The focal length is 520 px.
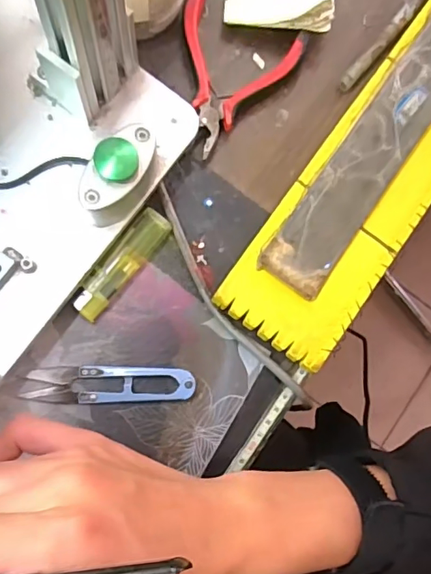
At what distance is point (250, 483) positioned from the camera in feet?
0.778

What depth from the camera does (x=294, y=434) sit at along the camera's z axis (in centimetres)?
49.0

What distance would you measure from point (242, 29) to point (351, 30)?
0.076m

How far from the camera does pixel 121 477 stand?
0.657ft

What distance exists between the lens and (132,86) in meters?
0.343

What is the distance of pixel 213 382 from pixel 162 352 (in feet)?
0.123

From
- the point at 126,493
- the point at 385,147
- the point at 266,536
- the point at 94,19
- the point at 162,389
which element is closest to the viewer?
the point at 126,493

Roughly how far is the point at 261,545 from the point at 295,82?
1.002ft

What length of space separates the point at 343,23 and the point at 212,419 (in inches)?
11.36

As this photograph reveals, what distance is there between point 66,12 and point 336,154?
173mm

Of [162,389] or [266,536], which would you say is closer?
[266,536]

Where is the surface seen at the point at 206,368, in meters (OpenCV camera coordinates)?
(-0.006, 0.054, 0.325)

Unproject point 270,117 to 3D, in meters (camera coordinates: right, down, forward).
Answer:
(0.038, -0.109, 0.377)

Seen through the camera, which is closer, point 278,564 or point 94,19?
point 278,564

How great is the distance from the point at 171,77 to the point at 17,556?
31.3 centimetres

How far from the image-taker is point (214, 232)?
0.348m

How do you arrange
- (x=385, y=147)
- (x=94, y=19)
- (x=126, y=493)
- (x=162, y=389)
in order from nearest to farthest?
(x=126, y=493), (x=94, y=19), (x=162, y=389), (x=385, y=147)

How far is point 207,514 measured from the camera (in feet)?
0.686

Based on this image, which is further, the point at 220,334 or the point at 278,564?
the point at 220,334

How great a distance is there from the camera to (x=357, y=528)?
23.0 cm

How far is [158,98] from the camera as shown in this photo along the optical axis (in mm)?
344

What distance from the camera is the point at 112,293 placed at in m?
0.328

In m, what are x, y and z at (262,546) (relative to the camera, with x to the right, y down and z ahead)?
(0.021, 0.116, 0.212)
